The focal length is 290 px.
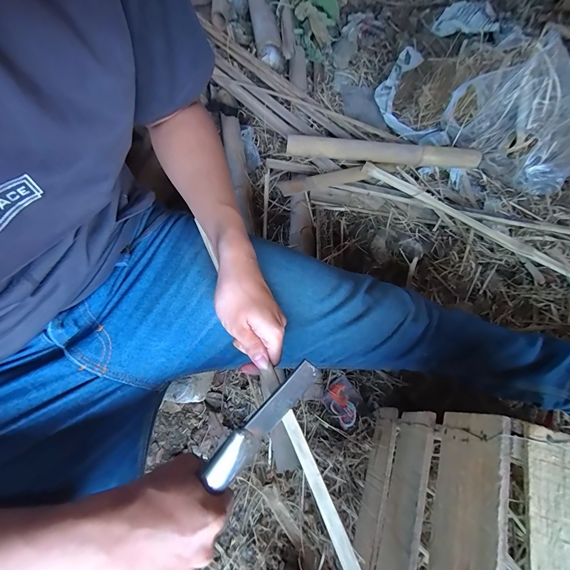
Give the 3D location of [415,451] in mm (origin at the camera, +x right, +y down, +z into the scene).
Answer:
(155, 198, 341)

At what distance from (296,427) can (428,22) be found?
1.451 metres

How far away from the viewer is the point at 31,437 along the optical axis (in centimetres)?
27.8

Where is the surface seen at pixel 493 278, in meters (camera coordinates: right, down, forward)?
(0.463, -0.015, 0.633)

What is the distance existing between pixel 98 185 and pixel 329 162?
22.17 inches

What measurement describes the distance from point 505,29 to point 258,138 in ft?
3.243

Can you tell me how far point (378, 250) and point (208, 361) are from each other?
44.9cm

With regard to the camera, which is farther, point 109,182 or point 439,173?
point 439,173

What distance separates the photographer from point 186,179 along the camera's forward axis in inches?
13.32

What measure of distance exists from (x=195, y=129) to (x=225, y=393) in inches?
17.36

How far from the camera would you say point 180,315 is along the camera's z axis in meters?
0.345

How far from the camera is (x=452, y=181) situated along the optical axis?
0.719 metres

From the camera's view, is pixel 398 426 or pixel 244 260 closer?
pixel 244 260

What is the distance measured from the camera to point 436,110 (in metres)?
0.756

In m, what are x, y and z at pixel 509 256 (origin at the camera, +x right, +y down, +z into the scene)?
(0.482, -0.061, 0.614)

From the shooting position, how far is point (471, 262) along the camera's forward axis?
636 millimetres

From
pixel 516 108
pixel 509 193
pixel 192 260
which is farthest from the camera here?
pixel 509 193

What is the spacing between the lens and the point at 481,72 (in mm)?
666

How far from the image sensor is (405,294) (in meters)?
0.422

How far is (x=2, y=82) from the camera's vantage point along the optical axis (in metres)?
0.156

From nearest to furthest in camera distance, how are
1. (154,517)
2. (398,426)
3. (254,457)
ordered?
(154,517)
(398,426)
(254,457)

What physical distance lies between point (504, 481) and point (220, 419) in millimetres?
428

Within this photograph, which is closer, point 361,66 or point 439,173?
point 439,173
